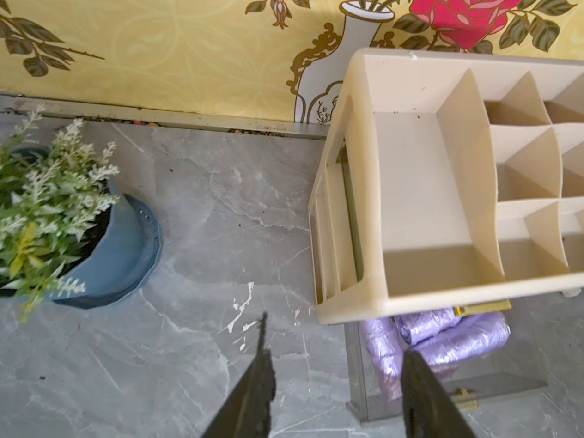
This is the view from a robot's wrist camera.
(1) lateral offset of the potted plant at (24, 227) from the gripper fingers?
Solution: left by 22.2 centimeters
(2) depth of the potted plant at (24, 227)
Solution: 22.2 centimeters
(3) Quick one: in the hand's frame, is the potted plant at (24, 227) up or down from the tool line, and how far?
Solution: down by 3.3 centimeters
